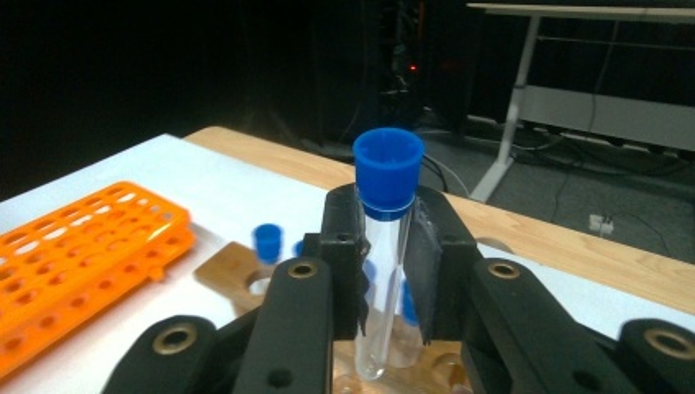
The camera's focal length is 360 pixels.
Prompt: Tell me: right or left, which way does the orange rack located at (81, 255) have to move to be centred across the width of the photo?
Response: Right.

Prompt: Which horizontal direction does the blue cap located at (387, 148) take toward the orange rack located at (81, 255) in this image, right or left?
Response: Left.

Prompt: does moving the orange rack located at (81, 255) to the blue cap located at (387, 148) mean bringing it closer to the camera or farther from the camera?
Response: Closer.

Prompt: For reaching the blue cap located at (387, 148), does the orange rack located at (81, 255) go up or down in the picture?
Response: Up.

